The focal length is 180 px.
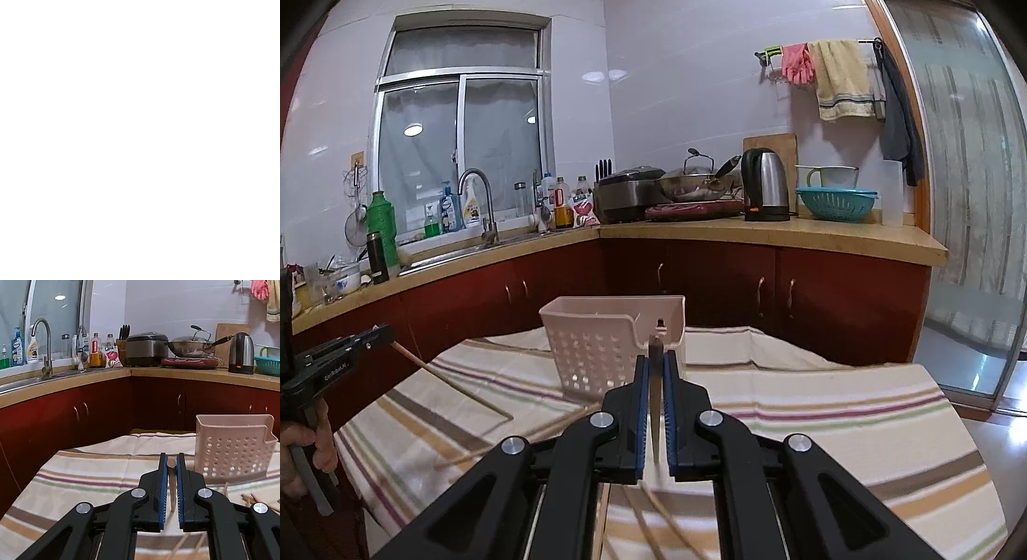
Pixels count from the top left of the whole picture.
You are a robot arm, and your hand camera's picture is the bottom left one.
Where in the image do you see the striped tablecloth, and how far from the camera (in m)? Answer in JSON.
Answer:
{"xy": [80, 482], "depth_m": 0.380}

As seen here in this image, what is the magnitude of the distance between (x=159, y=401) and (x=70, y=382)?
1.606 feet

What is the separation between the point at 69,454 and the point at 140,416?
64.4cm

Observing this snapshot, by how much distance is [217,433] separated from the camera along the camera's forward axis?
0.971 ft

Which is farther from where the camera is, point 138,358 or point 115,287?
point 115,287

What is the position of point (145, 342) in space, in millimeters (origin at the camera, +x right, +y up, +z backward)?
(20, 494, -1058)

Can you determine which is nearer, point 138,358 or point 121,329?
point 138,358

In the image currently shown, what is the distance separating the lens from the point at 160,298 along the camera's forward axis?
1.32 m

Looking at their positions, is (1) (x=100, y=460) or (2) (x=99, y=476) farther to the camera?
(1) (x=100, y=460)

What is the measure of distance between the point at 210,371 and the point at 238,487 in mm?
687

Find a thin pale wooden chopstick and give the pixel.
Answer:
[172,488]

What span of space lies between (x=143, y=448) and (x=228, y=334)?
1075 millimetres

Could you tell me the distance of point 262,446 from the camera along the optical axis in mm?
294

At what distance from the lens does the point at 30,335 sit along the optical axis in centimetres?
98.1

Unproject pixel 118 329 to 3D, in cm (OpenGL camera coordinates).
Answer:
(-24.0, 88.5, -159.3)

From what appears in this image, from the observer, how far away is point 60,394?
686 mm

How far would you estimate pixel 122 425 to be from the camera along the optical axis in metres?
1.05

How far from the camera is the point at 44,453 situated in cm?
66.0

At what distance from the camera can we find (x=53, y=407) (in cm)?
67.1
